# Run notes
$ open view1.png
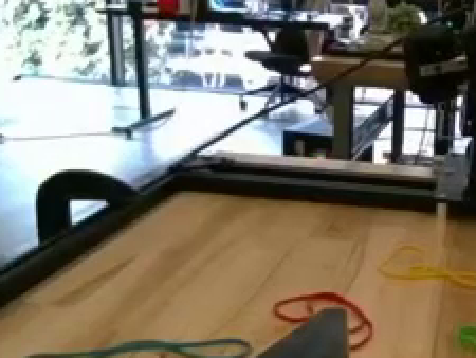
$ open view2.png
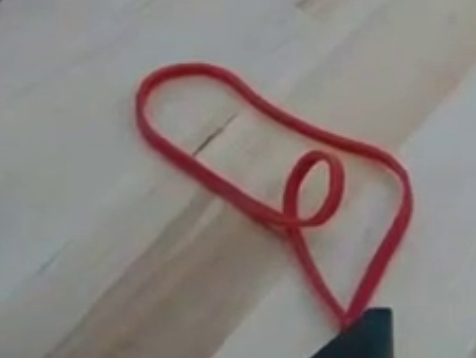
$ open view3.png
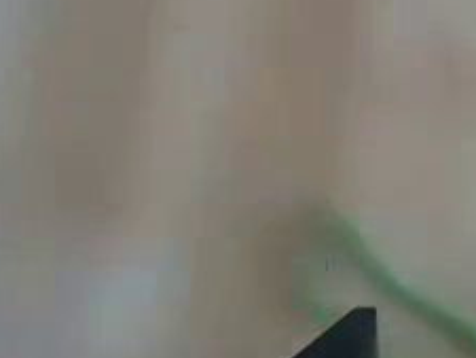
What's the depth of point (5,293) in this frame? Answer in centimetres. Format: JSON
{"result_cm": 16.4}
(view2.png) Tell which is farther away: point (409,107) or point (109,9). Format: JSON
{"result": "point (109,9)"}
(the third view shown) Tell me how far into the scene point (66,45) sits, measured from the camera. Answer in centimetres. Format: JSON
{"result_cm": 17.9}
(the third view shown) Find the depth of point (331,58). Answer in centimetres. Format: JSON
{"result_cm": 17.2}
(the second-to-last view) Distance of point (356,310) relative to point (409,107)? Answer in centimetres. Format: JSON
{"result_cm": 6.1}
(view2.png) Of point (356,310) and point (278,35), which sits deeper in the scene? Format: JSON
{"result": "point (278,35)"}
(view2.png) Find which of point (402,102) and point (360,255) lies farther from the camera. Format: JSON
{"result": "point (402,102)"}
